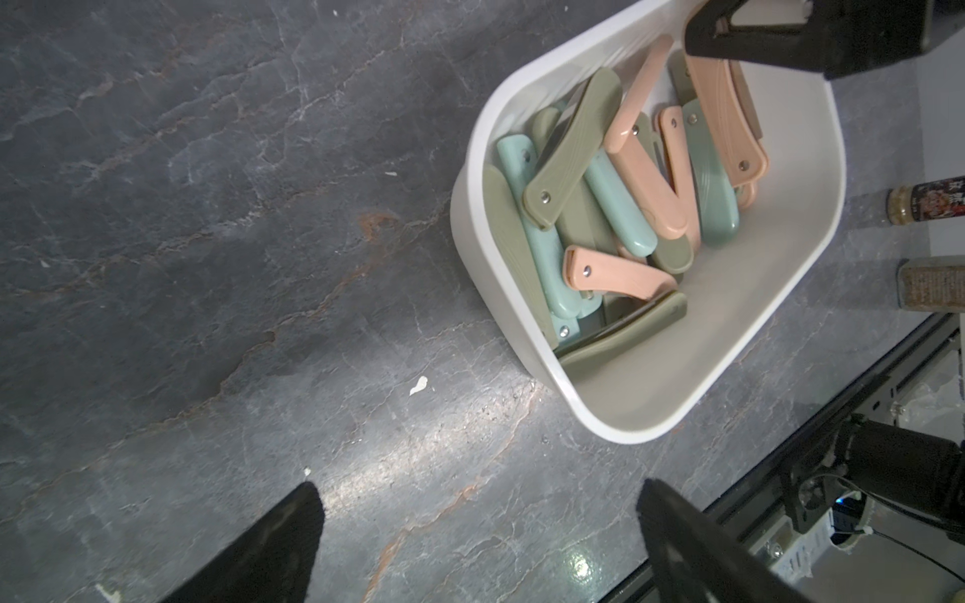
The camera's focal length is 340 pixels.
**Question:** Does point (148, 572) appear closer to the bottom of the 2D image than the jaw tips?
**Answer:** yep

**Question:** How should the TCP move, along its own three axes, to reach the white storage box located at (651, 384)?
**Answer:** 93 millimeters right, 30 millimeters down and 82 millimeters forward

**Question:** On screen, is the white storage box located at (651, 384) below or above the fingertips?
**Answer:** above

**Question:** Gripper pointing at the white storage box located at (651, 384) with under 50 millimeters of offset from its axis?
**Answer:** nope

